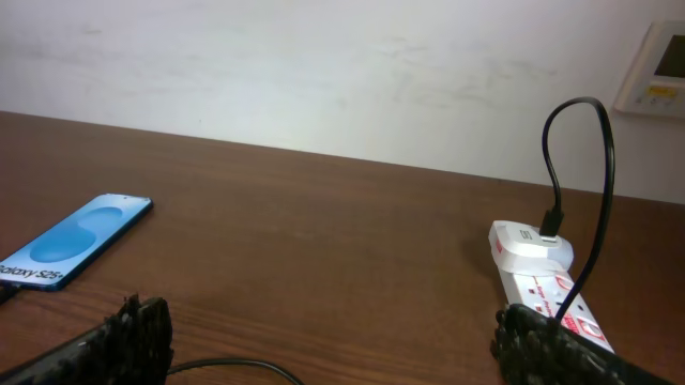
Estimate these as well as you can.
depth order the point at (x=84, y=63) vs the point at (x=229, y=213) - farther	point at (x=84, y=63)
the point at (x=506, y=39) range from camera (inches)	20.1
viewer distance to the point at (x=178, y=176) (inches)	20.7
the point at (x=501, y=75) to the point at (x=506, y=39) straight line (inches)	2.1
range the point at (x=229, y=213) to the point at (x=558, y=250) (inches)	14.7
